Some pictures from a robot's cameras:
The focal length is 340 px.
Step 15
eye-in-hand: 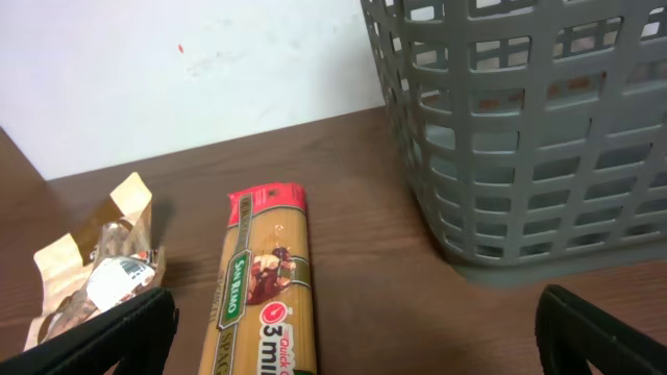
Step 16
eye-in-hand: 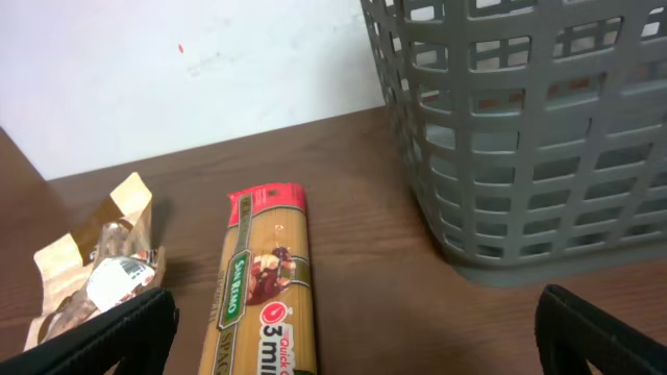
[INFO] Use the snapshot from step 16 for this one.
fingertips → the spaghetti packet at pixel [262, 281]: 19 cm
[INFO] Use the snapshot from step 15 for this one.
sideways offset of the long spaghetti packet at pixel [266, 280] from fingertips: left by 6 cm
